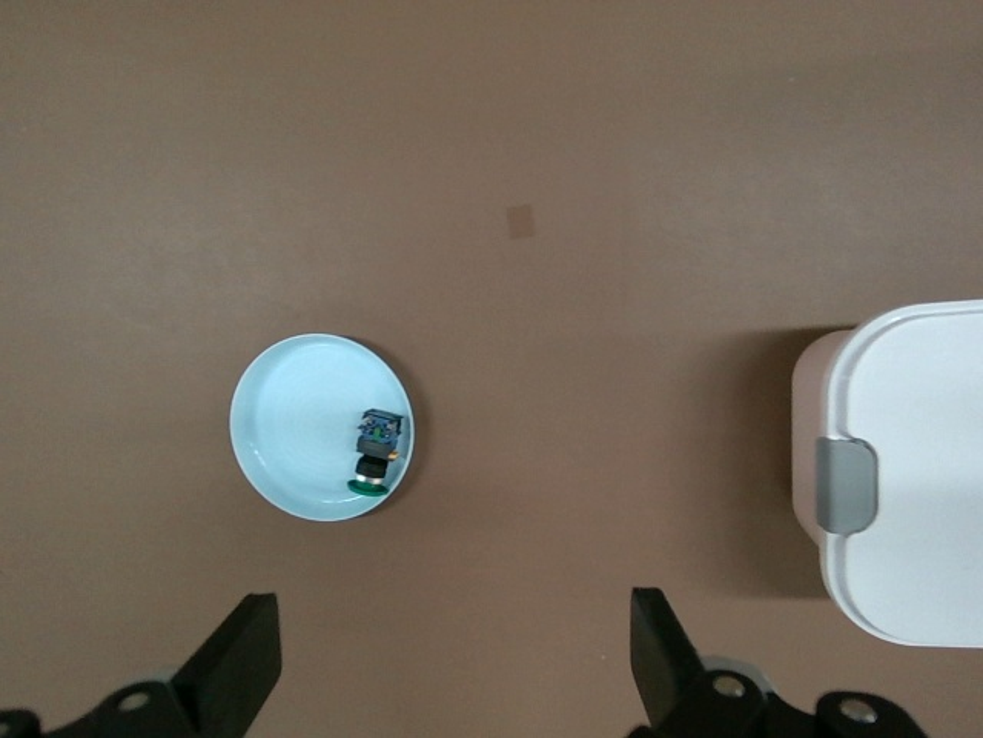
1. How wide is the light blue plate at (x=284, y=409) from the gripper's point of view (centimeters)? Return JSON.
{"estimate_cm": 18.4}
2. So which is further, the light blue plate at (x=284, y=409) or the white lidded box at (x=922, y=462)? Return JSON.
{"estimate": "light blue plate"}
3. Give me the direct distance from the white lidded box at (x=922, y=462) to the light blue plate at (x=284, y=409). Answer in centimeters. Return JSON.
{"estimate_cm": 53.2}
